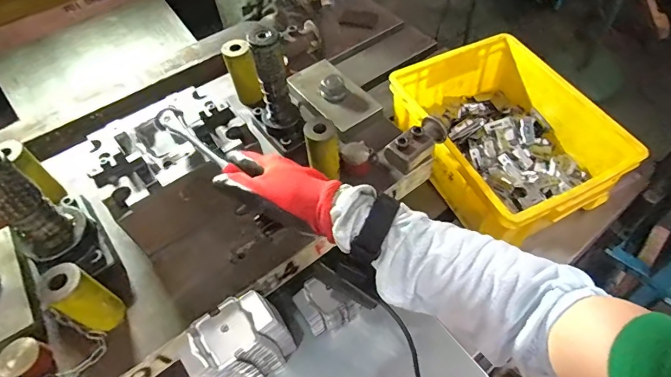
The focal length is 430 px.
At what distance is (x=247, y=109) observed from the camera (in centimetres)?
69.0

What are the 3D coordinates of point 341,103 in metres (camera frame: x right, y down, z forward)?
(0.011, -0.134, 0.667)

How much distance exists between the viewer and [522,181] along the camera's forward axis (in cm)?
66.4

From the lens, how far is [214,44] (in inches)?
36.85

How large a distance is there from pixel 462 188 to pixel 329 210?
0.331 m

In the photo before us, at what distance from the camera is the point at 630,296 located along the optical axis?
929 millimetres

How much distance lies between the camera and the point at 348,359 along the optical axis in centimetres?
59.3

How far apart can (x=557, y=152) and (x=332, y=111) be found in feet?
1.388

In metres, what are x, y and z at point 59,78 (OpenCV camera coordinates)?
(-0.662, -0.268, 1.079)

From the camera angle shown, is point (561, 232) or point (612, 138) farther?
point (561, 232)

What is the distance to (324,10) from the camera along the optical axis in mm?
1011

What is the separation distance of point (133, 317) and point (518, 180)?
1.879ft

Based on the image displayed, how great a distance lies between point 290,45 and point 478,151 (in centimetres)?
37.0

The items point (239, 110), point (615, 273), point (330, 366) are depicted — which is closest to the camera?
point (330, 366)

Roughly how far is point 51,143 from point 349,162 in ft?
1.876

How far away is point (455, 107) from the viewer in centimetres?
79.4

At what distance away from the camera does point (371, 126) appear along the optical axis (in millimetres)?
679

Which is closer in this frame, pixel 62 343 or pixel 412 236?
pixel 412 236

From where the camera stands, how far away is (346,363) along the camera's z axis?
23.25 inches

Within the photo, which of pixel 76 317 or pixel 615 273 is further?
pixel 615 273

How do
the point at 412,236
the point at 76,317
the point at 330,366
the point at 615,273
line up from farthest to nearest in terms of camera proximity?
1. the point at 615,273
2. the point at 330,366
3. the point at 76,317
4. the point at 412,236

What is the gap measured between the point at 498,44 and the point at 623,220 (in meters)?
0.406

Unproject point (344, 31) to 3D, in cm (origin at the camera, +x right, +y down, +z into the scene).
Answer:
(2.4, -36.7, 98.9)
